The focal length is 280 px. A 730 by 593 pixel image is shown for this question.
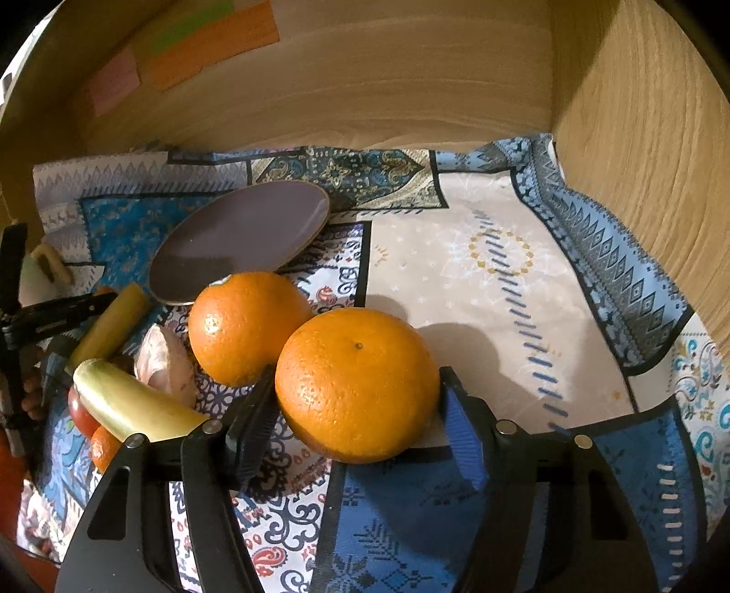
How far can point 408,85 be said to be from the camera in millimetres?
244

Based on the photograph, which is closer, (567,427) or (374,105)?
(567,427)

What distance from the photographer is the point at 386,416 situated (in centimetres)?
8.3

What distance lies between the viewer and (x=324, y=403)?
8.3 cm

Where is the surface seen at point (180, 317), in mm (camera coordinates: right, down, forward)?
(-148, 12, 204)

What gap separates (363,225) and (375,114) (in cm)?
15.8

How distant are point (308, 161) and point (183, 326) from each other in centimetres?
24.9

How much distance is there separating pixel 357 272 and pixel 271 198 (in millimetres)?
159

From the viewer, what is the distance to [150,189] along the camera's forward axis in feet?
0.900

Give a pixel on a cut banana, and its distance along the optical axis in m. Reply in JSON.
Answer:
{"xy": [132, 406], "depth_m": 0.093}

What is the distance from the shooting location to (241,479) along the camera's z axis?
6.1 centimetres

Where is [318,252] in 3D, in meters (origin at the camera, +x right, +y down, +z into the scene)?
(-0.032, -0.040, 0.225)

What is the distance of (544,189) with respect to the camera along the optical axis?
25.3cm

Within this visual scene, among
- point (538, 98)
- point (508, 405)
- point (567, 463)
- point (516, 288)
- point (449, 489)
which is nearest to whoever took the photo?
point (567, 463)

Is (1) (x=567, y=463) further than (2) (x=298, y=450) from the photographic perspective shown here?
No

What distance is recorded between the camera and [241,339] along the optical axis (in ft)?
0.369

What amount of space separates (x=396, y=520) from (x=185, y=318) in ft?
0.688

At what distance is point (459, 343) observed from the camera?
150mm

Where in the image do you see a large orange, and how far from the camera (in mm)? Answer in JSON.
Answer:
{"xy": [356, 388], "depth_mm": 84}

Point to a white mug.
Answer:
(41,269)
